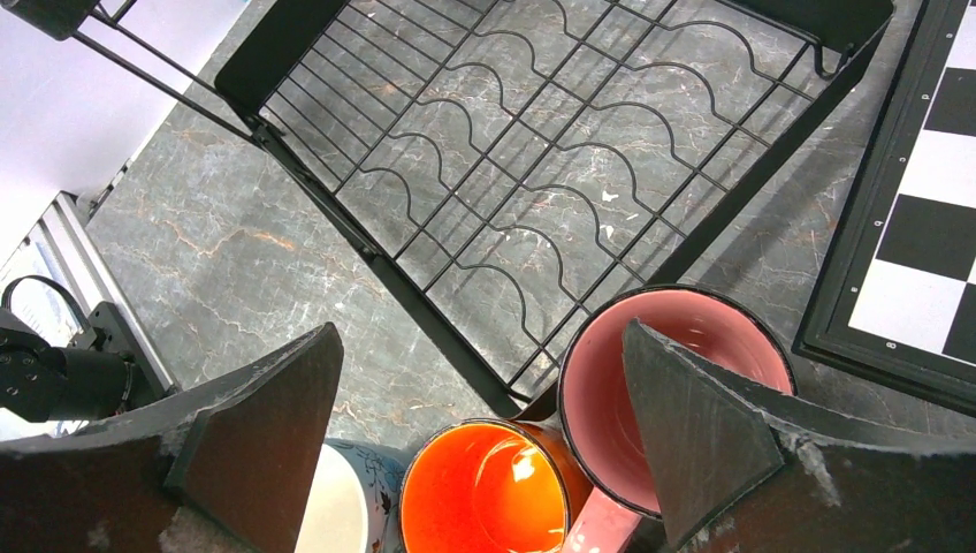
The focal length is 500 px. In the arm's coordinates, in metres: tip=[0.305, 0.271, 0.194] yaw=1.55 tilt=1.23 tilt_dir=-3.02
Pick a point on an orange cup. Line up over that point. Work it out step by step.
Orange cup: at (496, 484)
Going straight down, the gripper lands at: (591, 390)
Gap right in the picture ≈ -0.056 m
Gap up in the picture ≈ -0.055 m
Picture right, in the arm's axes = (cos(yaw), sin(yaw)) = (cos(1.55), sin(1.55)) = (0.021, 1.000)
Picture up, in the arm's axes = (-sin(yaw), cos(yaw)) = (-1.000, 0.021)
Move = gap right * picture right + gap up * picture up = -0.056 * (0.021, 1.000) + (-0.055) * (-1.000, 0.021) = (0.054, -0.057) m
Target = tip + move = (0.305, 0.271) + (0.054, -0.057) = (0.359, 0.214) m
Distance to move = sqrt(0.054^2 + (-0.057)^2) = 0.079 m
Lined up already (within 0.02 m)? 0.079 >= 0.02, so no
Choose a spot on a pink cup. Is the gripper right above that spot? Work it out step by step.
Pink cup: at (689, 313)
Going straight down, the gripper lands at: (591, 390)
Gap right in the picture ≈ 0.060 m
Gap up in the picture ≈ 0.017 m
Picture right, in the arm's axes = (cos(yaw), sin(yaw)) = (cos(1.55), sin(1.55)) = (0.021, 1.000)
Picture up, in the arm's axes = (-sin(yaw), cos(yaw)) = (-1.000, 0.021)
Move = gap right * picture right + gap up * picture up = 0.060 * (0.021, 1.000) + 0.017 * (-1.000, 0.021) = (-0.016, 0.060) m
Target = tip + move = (0.305, 0.271) + (-0.016, 0.060) = (0.289, 0.331) m
Distance to move = sqrt((-0.016)^2 + 0.060^2) = 0.062 m
Lined up (within 0.02 m)? 0.062 >= 0.02, so no
